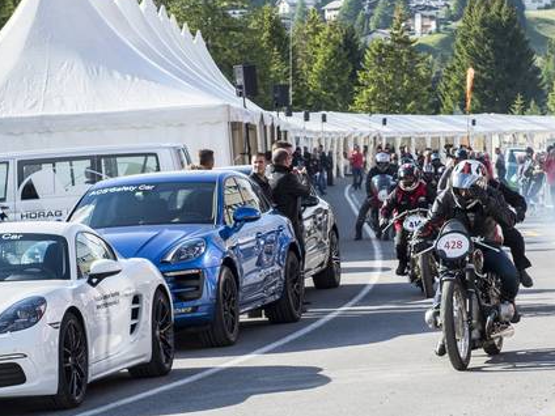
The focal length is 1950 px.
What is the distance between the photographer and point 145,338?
1491 centimetres

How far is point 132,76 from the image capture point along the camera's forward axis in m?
36.6

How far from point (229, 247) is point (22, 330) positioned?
5385mm

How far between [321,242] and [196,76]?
1083 inches

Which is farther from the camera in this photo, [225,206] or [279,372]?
[225,206]

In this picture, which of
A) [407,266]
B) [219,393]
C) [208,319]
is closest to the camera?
[219,393]

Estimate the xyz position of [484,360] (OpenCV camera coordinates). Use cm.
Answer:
(165, 121, 1541)

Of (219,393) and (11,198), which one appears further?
(11,198)

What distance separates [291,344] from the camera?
17584 mm

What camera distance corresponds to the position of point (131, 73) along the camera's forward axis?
36791 millimetres

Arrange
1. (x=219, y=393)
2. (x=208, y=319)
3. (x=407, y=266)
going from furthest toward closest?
(x=407, y=266)
(x=208, y=319)
(x=219, y=393)

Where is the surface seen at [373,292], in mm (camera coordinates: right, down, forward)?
(1178, 1034, 23834)

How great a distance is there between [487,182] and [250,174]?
9431 millimetres

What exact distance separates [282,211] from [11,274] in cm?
807

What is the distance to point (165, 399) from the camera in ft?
44.5

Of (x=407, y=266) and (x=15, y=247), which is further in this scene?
(x=407, y=266)

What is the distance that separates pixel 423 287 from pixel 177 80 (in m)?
16.8

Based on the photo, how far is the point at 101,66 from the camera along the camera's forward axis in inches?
1451

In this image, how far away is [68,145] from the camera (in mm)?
34507

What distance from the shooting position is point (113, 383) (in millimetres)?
15056

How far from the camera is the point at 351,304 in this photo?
872 inches

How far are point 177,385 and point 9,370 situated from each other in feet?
6.56

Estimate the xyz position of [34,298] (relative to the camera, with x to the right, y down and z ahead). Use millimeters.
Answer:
(-1627, 611, 13179)
